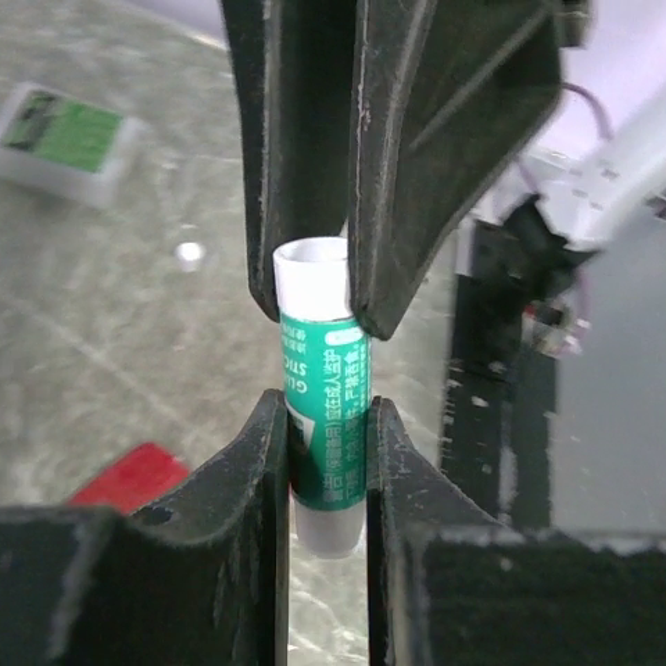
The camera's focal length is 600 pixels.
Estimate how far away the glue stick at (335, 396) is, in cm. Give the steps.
Actual size ≈ 1.8 cm
Edges: (285, 400), (370, 394)
Size in pixels = √((370 − 285)² + (400 − 394)²) = 85 px
Depth = focal length × actual size / size in pixels = 600 × 1.8 / 85 = 12.7 cm
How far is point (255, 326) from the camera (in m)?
0.553
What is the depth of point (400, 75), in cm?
10.4
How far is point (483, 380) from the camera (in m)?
0.610
